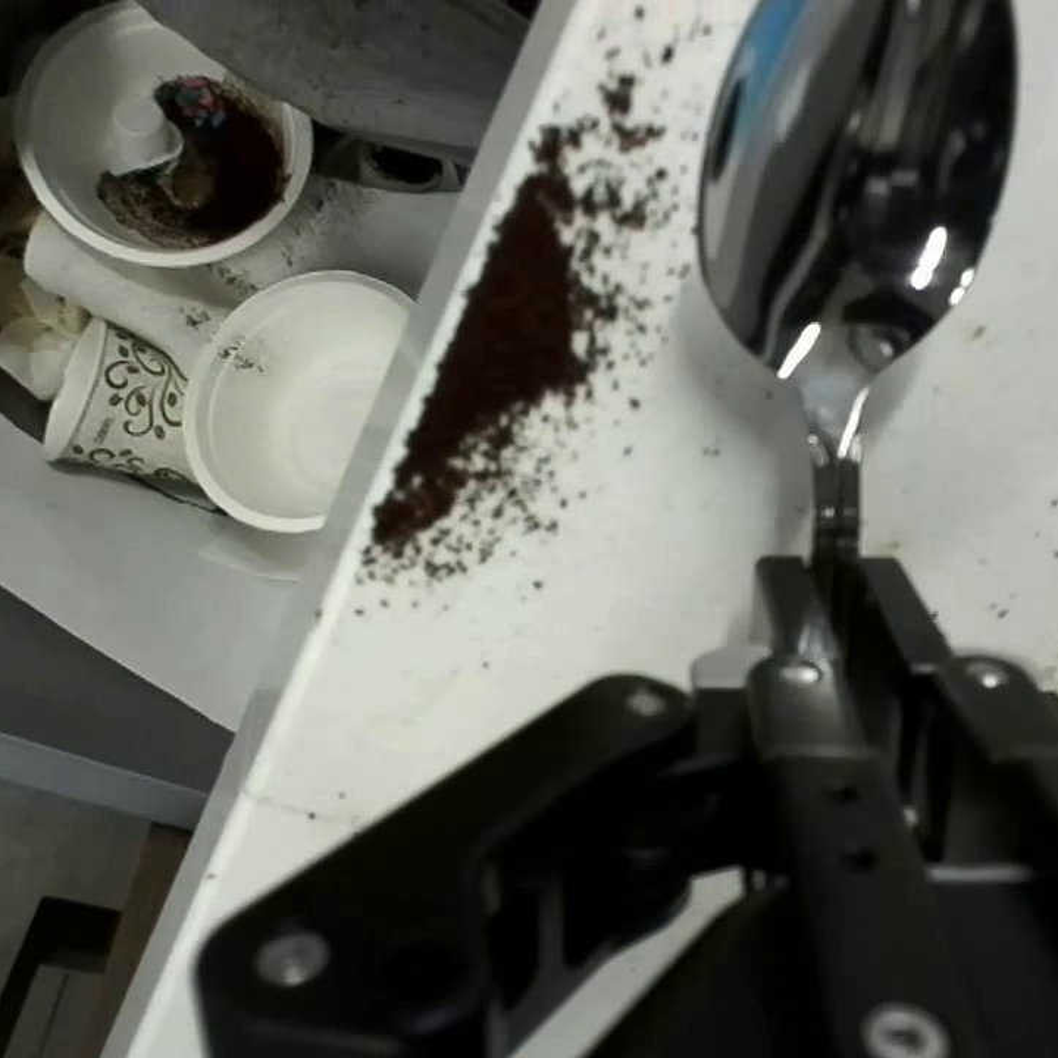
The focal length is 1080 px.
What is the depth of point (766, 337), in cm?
16.0
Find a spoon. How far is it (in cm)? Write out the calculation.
Pixel: (860, 141)
Edges: (700, 253), (946, 311)
Apparent size = sqrt((946 - 700)**2 + (311 - 253)**2) = 253 px
True size ~ 3.7 cm
Distance = focal length * true size / apparent size = 1080 * 3.7 / 253 = 15.8 cm
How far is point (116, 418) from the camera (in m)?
0.623
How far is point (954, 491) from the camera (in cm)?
19.0
